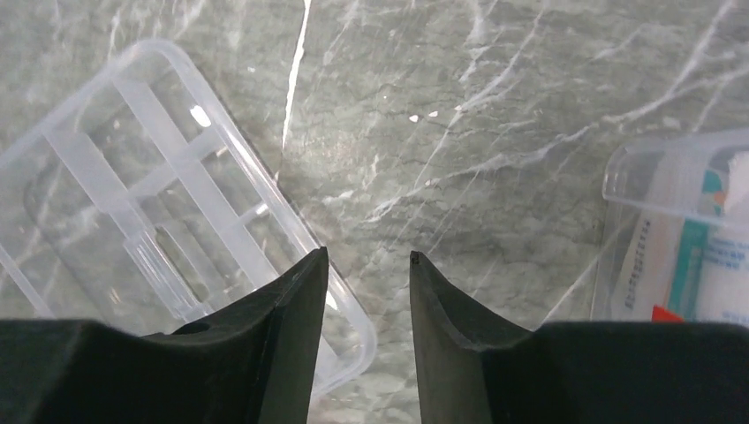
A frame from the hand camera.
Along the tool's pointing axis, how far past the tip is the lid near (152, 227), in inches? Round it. The gripper's remaining advance to be level with the lid near (152, 227) is 2 inches.
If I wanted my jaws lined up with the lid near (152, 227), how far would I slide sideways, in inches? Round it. To line the gripper up with the lid near (152, 227), it needs to move 5 inches to the left.
